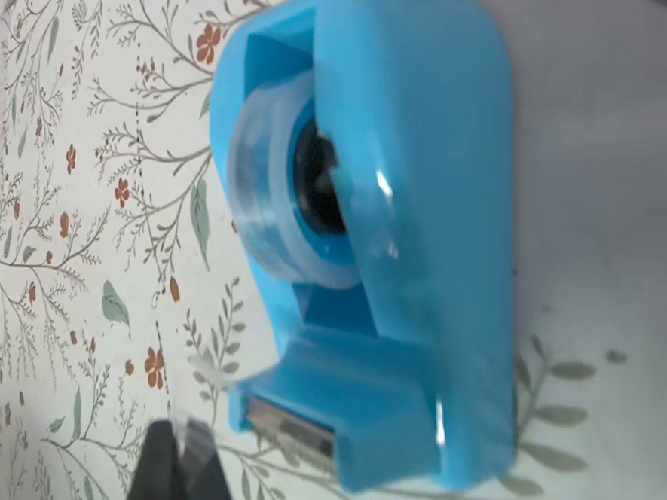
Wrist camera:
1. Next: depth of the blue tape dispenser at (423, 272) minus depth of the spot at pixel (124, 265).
-13.3 cm.
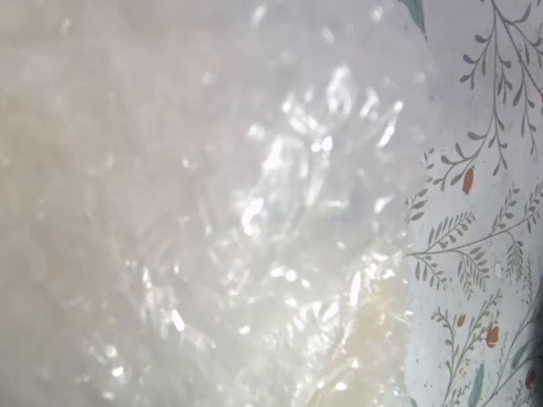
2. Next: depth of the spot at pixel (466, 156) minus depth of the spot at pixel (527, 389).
-5.5 cm.
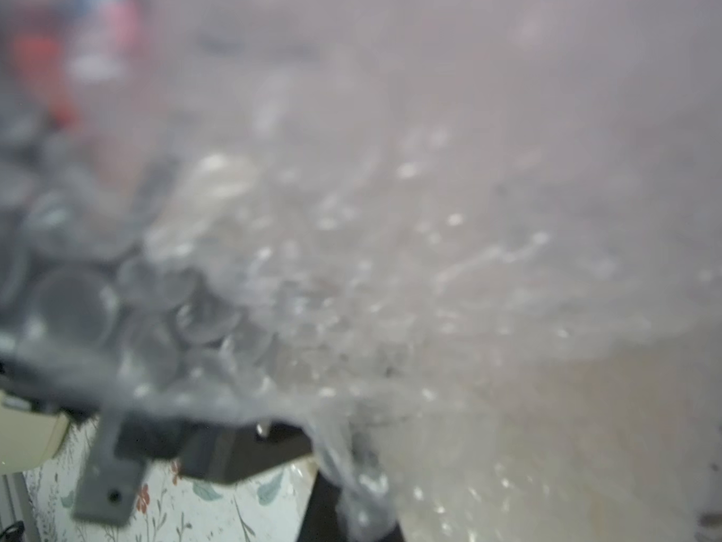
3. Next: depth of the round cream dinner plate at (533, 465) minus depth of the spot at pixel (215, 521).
-8.6 cm.
